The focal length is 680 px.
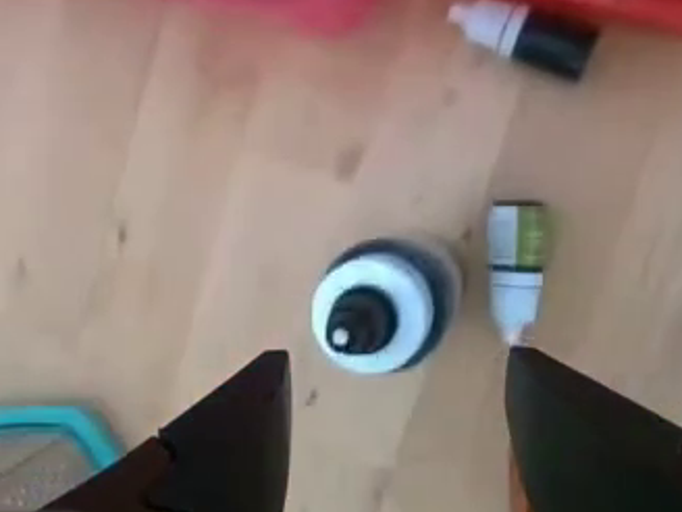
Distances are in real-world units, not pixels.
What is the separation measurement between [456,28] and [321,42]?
1.97 inches

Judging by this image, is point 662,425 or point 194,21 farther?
point 194,21

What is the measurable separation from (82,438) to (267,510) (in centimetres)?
21.7

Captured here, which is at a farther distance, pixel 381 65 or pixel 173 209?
pixel 173 209

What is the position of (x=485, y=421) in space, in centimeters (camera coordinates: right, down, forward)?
(5.2, 6.0, 24.6)

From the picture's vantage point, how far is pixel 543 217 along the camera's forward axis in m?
0.22

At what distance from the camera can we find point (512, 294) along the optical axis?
0.737 ft

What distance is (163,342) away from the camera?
0.28m

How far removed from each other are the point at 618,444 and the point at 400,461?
7.50 inches

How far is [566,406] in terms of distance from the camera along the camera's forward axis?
0.08m

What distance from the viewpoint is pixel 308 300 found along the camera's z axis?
25.9 centimetres

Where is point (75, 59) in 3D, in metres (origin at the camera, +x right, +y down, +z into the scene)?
(-0.111, -0.082, 0.277)

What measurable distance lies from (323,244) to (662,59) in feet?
0.44

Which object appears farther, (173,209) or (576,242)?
(173,209)

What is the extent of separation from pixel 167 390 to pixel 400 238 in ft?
0.38

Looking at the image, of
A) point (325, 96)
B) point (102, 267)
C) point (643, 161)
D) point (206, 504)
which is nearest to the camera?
point (206, 504)

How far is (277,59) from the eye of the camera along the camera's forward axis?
0.26 m

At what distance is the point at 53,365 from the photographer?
0.945ft

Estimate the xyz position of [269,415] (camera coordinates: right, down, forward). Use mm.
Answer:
(-9, 20, 85)

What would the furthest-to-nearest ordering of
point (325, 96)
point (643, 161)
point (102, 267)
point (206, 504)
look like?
point (102, 267) → point (325, 96) → point (643, 161) → point (206, 504)

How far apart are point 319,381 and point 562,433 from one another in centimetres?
18.0

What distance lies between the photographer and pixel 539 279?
0.740 feet

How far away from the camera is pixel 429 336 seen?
0.16 meters
